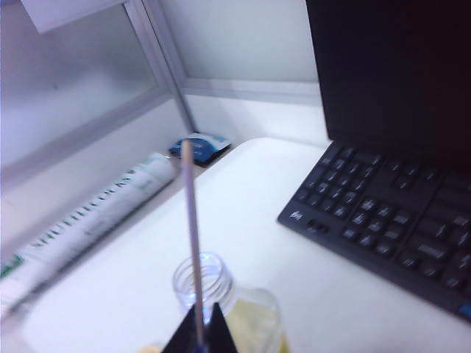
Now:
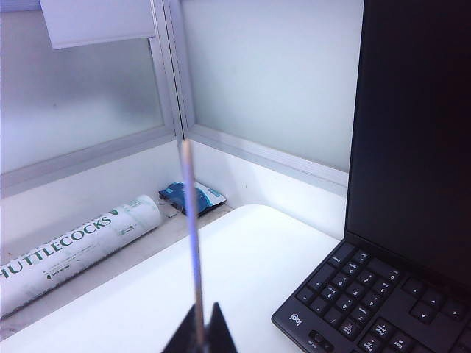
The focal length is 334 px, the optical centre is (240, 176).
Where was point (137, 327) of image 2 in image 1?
[167, 251]
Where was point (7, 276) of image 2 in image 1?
[53, 238]
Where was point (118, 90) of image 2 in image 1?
[108, 60]
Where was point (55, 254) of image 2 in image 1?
[89, 213]
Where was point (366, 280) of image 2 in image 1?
[352, 170]
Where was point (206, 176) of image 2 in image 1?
[208, 125]
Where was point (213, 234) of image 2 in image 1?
[218, 172]
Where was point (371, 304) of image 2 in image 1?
[358, 187]
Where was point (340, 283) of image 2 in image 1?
[330, 178]
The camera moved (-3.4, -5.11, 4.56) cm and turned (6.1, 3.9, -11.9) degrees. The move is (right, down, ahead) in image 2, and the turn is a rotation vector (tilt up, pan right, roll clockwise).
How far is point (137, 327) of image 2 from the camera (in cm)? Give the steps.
In image 1: (167, 251)
Lens distortion: small
Corrected for the turn = (167, 251) rotated by (-6.1, -3.9, 11.9) degrees = (122, 271)
Shift in y = 271 - 327 = -56 px
Pixels from centre = 271 - 176 = 95 px
Depth = (focal length × move down - pixels from centre × move ahead) / shift = (334 × (-5.11) - 95 × 4.56) / (-56) = (-1706.74 - 433.2) / (-56) = -2139.94 / (-56) = 38.2 cm
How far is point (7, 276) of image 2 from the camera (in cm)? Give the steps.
In image 1: (53, 238)
Lens distortion: small
Corrected for the turn = (53, 238) rotated by (-6.1, -3.9, 11.9) degrees = (5, 234)
Shift in y = 234 - 276 = -42 px
Pixels from centre = 234 - 176 = 58 px
Depth = (focal length × move down - pixels from centre × move ahead) / shift = (334 × (-5.11) - 58 × 4.56) / (-42) = (-1706.74 - 264.48) / (-42) = -1971.22 / (-42) = 46.9 cm
